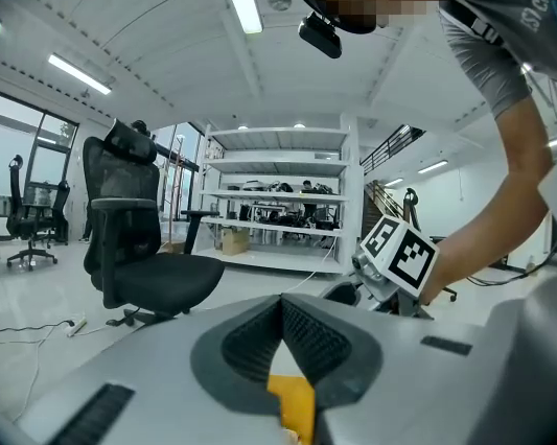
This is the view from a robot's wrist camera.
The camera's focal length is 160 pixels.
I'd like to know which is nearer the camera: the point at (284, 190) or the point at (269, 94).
the point at (284, 190)
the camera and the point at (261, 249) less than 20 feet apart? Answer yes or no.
yes
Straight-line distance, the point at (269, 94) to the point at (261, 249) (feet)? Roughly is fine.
9 feet
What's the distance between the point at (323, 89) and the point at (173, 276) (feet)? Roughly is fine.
10 feet
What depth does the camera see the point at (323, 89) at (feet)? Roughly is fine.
7 feet
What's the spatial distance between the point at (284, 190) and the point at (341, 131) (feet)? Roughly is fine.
4 feet
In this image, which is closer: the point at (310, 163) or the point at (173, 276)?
the point at (173, 276)
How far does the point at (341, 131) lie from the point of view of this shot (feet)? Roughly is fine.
6 feet
